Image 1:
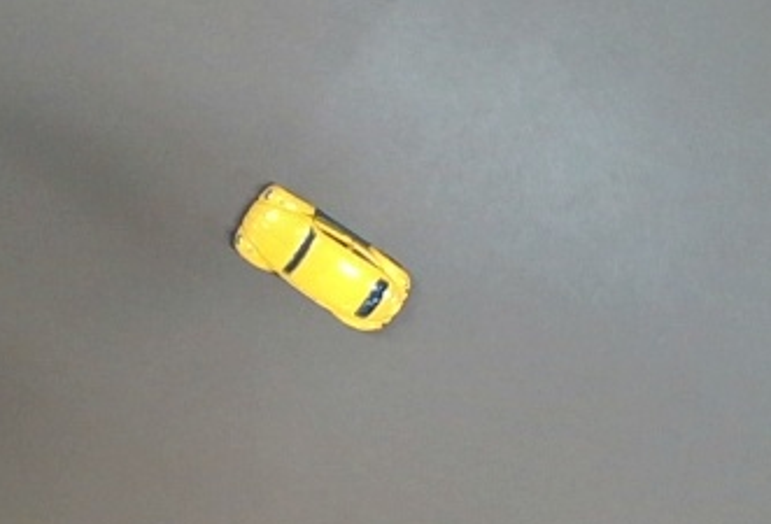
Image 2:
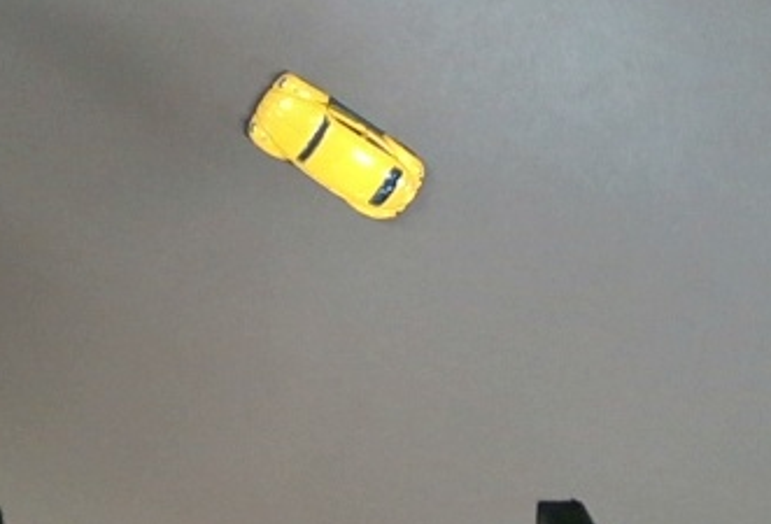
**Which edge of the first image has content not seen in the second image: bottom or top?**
top

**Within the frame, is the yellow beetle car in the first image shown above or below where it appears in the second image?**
below

